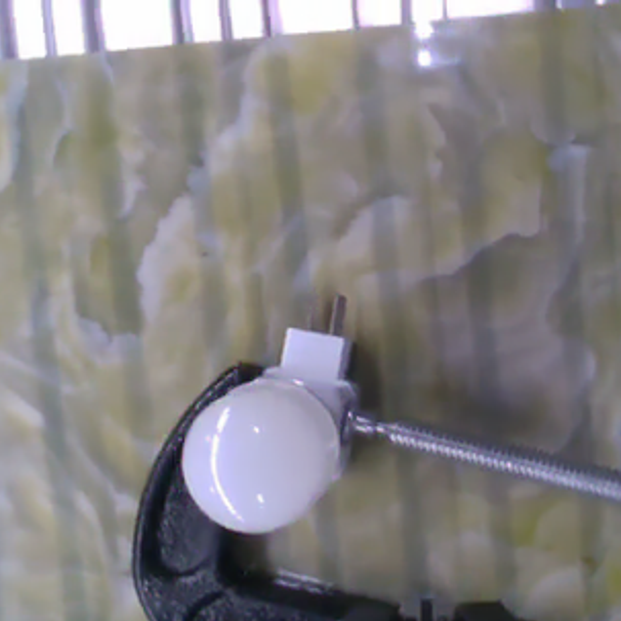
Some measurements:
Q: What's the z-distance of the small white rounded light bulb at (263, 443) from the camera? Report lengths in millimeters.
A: 316 mm.
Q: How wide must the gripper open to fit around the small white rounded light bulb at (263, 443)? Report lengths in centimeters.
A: 5.5 cm.
